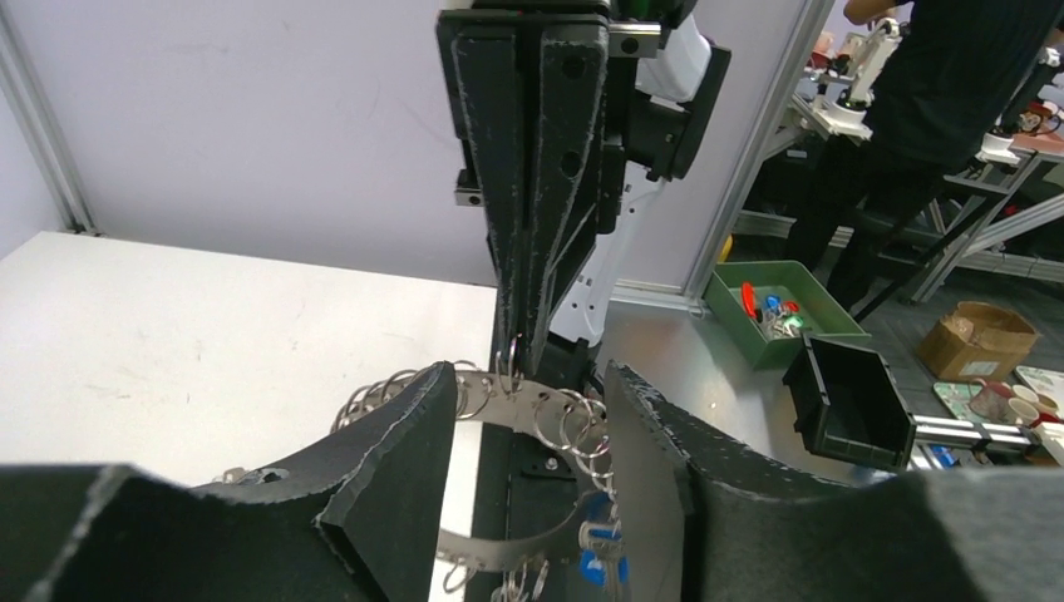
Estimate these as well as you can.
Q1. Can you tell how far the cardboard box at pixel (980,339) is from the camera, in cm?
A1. It's 211.7 cm away.

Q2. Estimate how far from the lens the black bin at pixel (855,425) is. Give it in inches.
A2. About 29.8 in from the camera.

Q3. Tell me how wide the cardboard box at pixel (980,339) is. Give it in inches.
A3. Best guess: 15.1 in.

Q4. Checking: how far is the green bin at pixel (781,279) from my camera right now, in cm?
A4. About 98.7 cm from the camera.

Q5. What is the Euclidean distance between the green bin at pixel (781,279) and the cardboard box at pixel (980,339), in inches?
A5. 68.1 in

